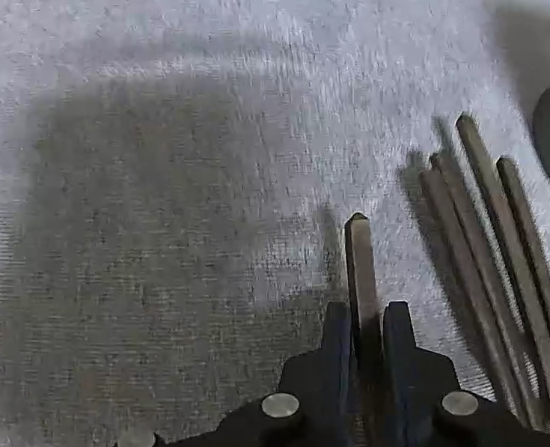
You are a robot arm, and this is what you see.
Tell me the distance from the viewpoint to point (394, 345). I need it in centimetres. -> 10.1 centimetres.
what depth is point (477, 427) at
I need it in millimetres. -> 69 millimetres.
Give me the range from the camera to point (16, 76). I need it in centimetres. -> 13.9 centimetres.
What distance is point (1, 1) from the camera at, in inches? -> 5.8 inches.
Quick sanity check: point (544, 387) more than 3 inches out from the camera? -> Yes.
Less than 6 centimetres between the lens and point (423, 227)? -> No.
